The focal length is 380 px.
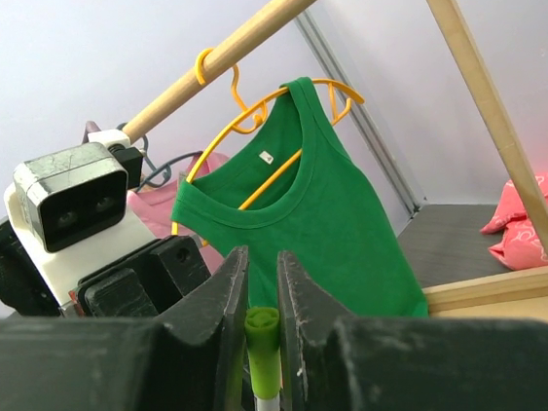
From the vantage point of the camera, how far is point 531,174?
15.13 inches

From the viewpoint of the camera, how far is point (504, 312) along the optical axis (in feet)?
1.988

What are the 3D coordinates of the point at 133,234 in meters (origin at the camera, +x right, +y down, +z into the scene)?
(-0.074, 0.015, 0.201)

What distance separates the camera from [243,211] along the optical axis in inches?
18.36

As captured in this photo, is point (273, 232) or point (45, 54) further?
point (45, 54)

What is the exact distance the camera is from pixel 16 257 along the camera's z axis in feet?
0.712

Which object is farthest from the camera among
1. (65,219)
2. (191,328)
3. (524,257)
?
(524,257)

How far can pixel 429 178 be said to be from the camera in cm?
96.6

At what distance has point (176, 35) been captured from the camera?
0.761 meters

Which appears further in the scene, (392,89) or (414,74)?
(392,89)

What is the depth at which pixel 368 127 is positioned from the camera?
0.973 m

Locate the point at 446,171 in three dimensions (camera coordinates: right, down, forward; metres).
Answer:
(0.409, -0.080, 0.911)

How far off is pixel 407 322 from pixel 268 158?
0.477 meters

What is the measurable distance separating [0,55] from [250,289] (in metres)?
0.569

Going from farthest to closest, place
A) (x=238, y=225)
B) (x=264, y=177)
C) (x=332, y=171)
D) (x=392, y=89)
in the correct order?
(x=392, y=89) → (x=332, y=171) → (x=264, y=177) → (x=238, y=225)

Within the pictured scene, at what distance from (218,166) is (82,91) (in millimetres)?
276

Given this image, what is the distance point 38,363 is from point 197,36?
84.3cm

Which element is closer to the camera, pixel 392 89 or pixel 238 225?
pixel 238 225

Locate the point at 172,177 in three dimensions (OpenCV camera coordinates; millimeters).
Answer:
(-171, -47, 646)

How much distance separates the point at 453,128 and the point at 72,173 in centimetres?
82.4

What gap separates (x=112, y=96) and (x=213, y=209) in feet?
1.323

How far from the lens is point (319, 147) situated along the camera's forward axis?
0.537 metres

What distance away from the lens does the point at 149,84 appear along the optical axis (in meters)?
0.736
